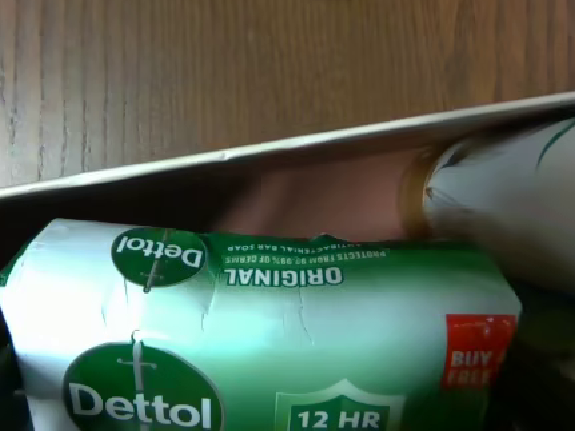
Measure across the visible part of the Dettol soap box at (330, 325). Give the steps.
Actual span ≈ 8.5 cm
Edges: (7, 324), (514, 327)
Apparent span = √((514 - 7)² + (327 - 324)²) = 507 px
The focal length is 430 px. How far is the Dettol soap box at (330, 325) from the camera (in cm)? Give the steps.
Depth = focal length × actual span / apparent span = 430 × 8.5 / 507 = 7.2 cm
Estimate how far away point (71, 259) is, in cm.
7.3
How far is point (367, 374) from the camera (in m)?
0.07
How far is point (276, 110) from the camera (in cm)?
17.6
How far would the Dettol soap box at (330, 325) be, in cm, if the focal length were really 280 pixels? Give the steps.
Depth = focal length × actual span / apparent span = 280 × 8.5 / 507 = 4.7 cm
